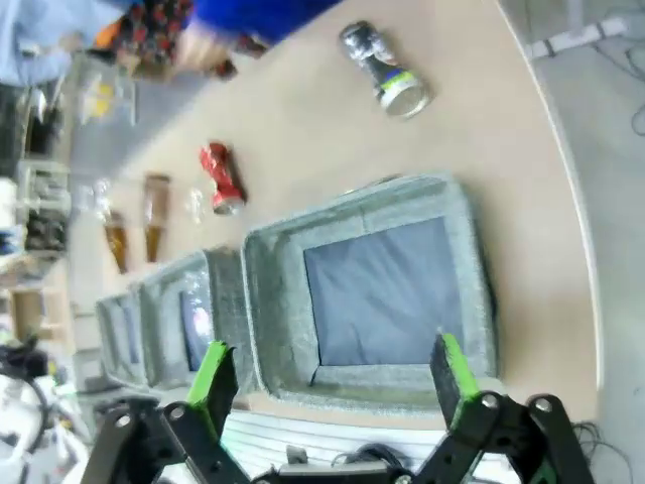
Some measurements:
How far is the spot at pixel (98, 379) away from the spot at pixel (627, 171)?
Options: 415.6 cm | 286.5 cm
286.5 cm
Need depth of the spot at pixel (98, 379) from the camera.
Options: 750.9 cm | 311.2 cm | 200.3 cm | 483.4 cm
200.3 cm
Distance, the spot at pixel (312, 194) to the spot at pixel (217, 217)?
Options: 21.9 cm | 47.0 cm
21.9 cm
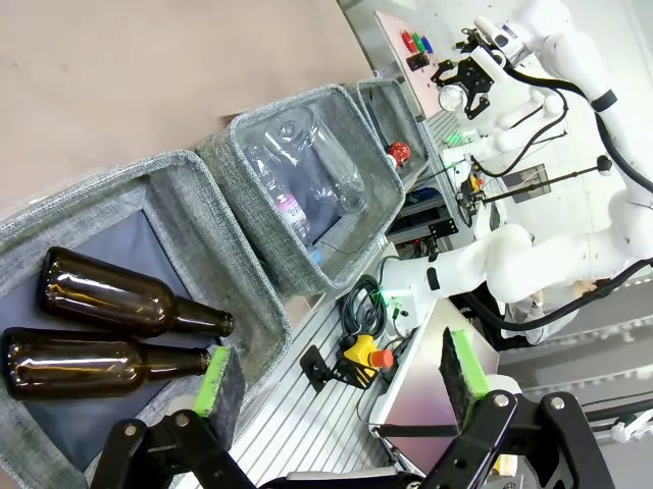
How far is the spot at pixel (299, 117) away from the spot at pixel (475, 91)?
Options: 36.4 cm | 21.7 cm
36.4 cm
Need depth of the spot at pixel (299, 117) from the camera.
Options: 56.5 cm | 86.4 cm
56.5 cm
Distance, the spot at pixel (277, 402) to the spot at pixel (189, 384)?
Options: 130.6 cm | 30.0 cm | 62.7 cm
30.0 cm
